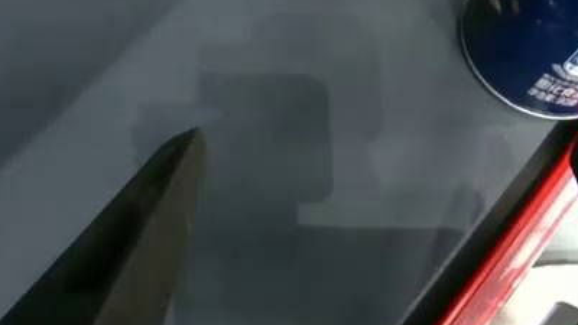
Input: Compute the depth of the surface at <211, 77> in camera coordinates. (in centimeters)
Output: 18.2 cm.
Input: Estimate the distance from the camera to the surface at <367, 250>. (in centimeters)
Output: Roughly 15.7 cm.
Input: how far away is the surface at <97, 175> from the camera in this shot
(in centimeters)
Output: Estimated at 17.8 cm.
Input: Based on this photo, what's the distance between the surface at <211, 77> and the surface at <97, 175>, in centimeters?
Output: I'd say 5.3 cm.
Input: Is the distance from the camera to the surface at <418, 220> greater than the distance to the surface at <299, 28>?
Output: nope
